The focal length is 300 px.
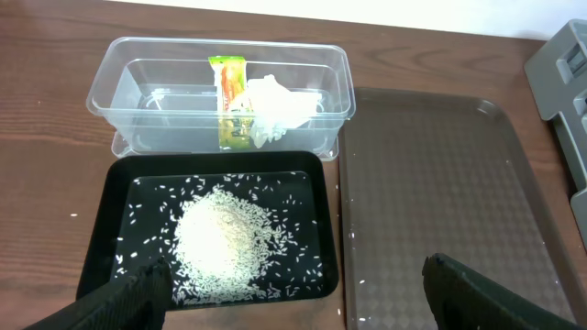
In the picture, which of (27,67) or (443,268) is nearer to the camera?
(443,268)

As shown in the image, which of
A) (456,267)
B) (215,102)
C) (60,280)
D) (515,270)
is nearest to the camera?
(456,267)

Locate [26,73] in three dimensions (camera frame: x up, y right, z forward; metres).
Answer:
(0.151, -0.446, 0.487)

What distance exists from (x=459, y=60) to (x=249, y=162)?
1.593 feet

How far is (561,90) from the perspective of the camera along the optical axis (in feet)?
1.646

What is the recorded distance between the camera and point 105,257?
0.340m

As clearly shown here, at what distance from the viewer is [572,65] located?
494mm

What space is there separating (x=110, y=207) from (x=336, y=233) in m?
0.282

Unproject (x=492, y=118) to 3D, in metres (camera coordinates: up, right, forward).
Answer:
(0.082, 0.344, 0.519)

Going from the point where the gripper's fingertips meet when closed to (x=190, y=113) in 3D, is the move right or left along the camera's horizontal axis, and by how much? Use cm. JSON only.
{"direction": "left", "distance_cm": 12.0}

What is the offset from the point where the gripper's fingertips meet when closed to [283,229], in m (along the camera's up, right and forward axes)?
(-0.049, -0.015, 0.290)

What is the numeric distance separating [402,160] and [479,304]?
0.409 metres

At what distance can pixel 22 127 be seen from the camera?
1.426 ft

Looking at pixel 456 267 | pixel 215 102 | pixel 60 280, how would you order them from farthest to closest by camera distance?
pixel 215 102 → pixel 60 280 → pixel 456 267

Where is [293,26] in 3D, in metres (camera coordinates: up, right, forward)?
(0.284, -0.006, 0.606)

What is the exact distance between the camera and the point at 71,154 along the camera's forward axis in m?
0.419

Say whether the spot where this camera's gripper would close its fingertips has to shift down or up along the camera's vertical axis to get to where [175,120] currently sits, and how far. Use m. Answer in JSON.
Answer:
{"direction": "up", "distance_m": 0.088}

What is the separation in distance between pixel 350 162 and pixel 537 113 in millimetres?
383

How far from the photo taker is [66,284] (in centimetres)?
33.6

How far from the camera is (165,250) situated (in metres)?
0.359

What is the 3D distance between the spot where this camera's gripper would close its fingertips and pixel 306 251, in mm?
288

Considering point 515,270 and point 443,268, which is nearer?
point 443,268

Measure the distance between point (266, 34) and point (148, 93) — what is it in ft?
0.840

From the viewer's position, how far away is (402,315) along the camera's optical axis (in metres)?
0.346

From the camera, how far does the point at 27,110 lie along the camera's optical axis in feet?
1.481

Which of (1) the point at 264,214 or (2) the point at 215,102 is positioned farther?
(2) the point at 215,102

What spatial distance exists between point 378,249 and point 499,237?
0.176 meters
